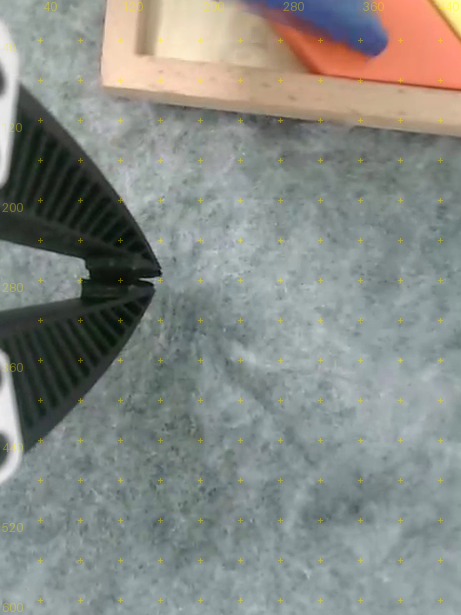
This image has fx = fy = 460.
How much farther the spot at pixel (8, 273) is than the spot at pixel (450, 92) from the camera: 23 mm.
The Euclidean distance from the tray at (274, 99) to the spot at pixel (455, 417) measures 106 mm.
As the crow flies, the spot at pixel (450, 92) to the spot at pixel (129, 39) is 89 mm.
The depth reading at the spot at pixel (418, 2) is 123 mm.
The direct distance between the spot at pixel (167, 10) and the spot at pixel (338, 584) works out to 181 mm.
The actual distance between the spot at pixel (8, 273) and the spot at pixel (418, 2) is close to 141 mm.
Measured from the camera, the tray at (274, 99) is 127 mm away.
